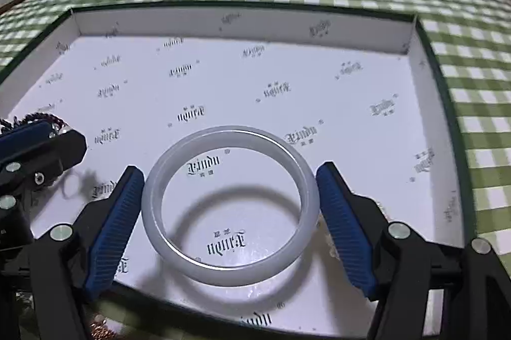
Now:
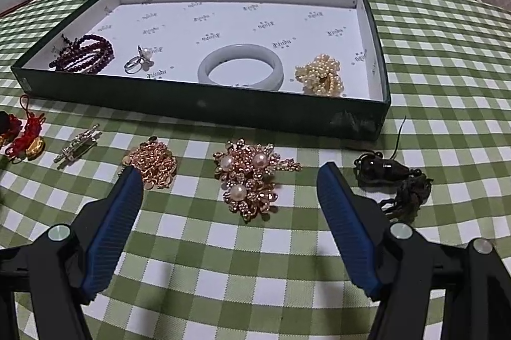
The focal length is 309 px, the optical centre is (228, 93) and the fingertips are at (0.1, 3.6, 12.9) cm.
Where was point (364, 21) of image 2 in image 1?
[425, 89]
